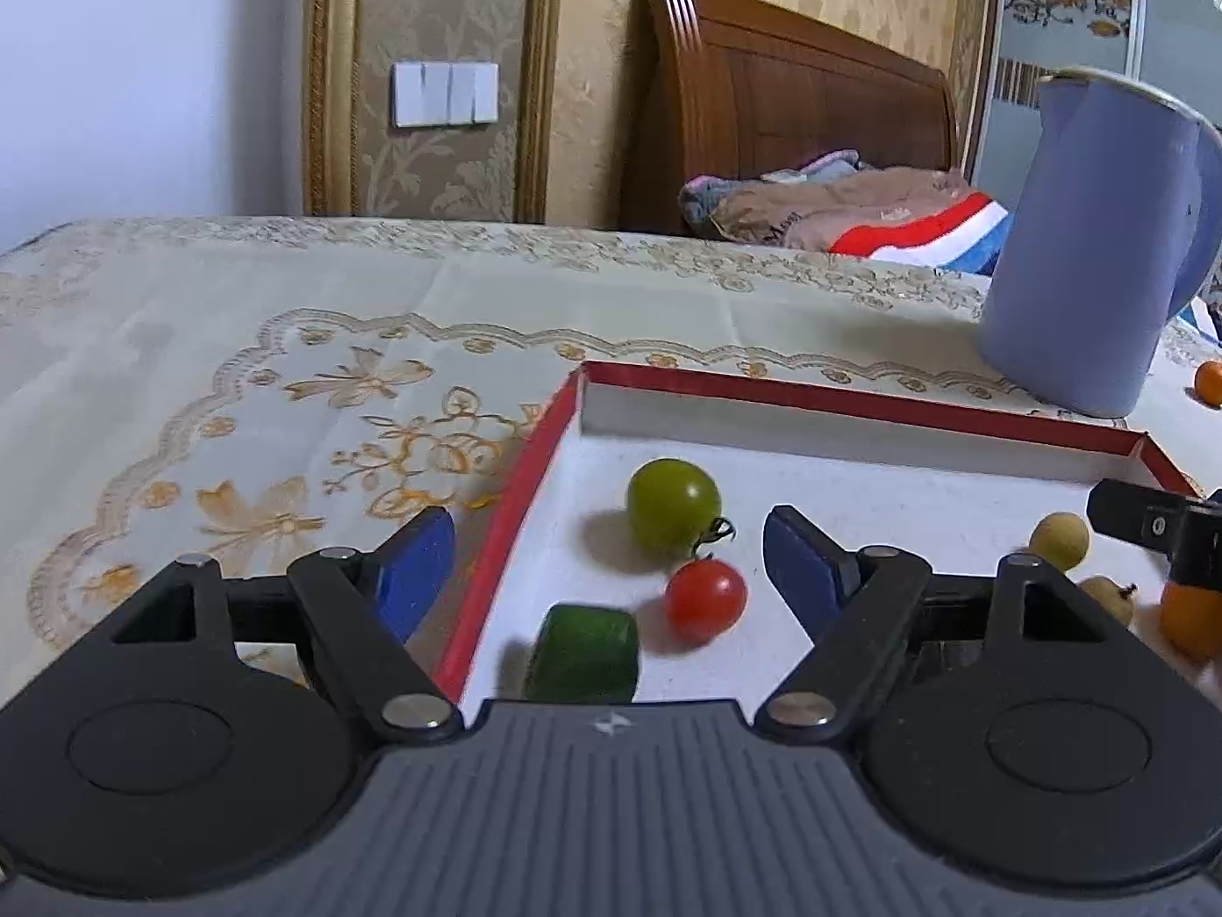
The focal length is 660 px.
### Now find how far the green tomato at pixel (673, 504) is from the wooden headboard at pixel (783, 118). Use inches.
54in

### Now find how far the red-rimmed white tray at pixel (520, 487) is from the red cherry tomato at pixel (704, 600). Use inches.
3in

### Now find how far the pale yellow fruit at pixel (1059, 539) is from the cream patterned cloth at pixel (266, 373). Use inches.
15in

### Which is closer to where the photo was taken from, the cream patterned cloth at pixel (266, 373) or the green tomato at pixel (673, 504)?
the green tomato

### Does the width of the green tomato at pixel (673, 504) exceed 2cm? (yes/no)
yes

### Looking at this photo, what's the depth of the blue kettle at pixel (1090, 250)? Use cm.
35cm

